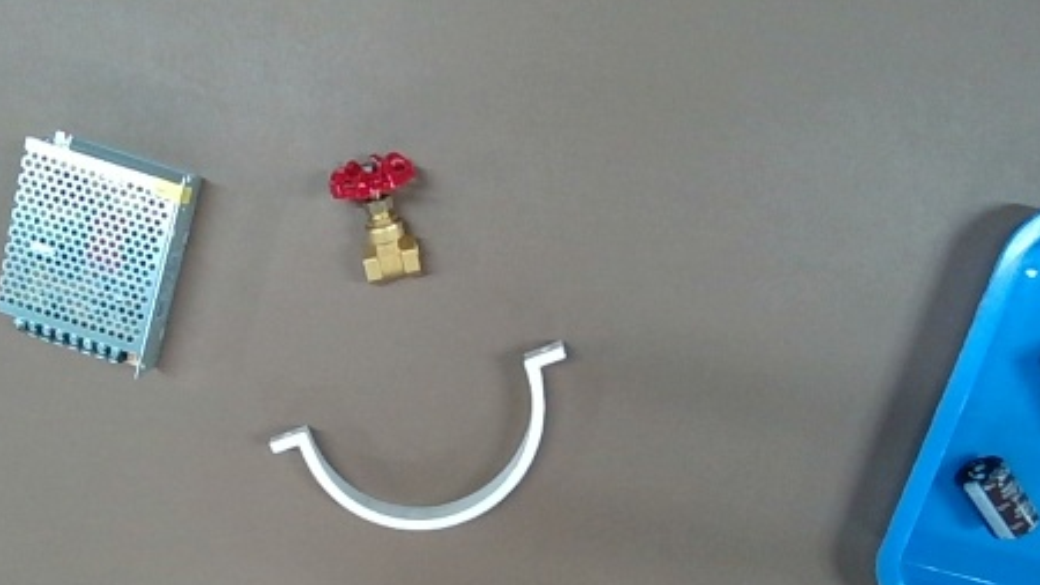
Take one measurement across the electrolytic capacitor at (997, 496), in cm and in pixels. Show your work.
True span ≈ 5.5 cm
Opposite edges: (974, 461), (1023, 535)
Span in pixels = √((1023 - 974)² + (535 - 461)²) = 89 px
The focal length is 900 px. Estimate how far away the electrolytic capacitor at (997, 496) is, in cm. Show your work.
Depth = focal length · true span / span in pixels = 900 · 5.5 / 89 = 55.6 cm
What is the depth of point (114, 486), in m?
0.624
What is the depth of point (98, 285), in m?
0.558
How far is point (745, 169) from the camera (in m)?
0.544
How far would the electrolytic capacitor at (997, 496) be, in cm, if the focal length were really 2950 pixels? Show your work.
Depth = focal length · true span / span in pixels = 2950 · 5.5 / 89 = 182.3 cm
